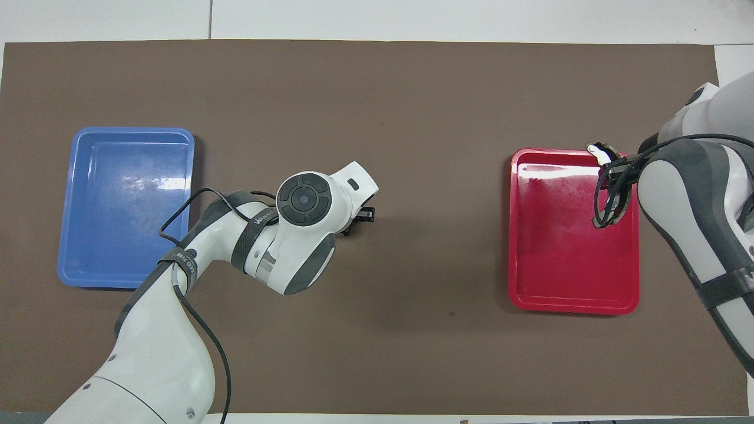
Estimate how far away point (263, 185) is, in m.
0.87
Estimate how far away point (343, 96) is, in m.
0.89
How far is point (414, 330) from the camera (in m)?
0.83
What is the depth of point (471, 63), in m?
0.89
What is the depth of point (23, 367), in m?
0.81
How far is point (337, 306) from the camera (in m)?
0.84
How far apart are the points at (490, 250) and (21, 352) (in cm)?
98.2
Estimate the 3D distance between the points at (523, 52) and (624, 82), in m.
0.23
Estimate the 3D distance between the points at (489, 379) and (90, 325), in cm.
82.4
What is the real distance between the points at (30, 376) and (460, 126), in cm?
102.4
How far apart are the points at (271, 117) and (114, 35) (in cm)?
41.0
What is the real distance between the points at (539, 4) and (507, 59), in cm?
15.9
